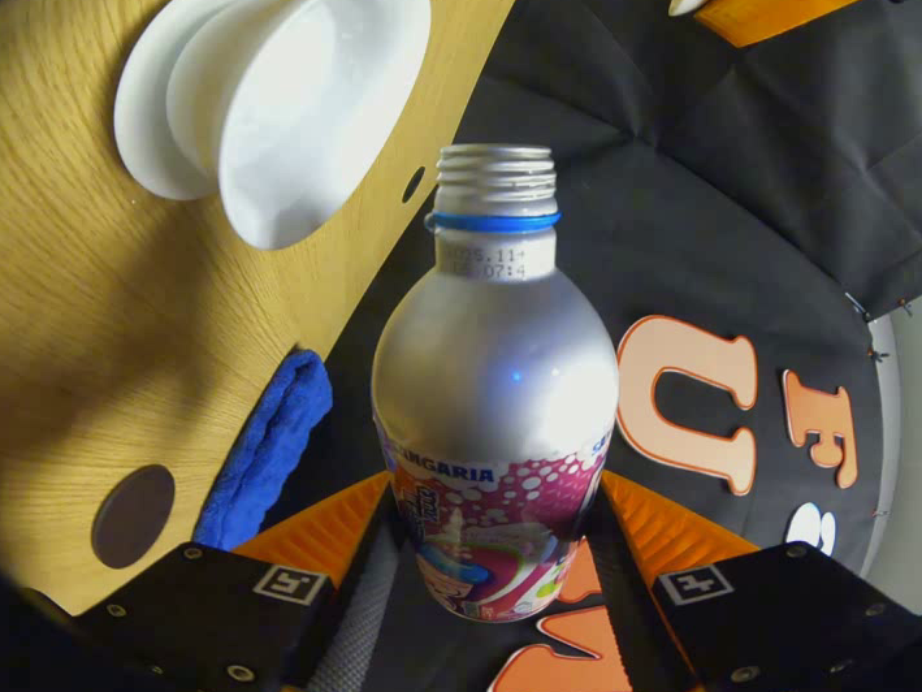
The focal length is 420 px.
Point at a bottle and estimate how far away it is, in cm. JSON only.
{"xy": [496, 381], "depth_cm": 8.1}
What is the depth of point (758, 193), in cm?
74.6
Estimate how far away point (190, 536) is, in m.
0.216
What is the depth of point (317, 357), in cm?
36.7
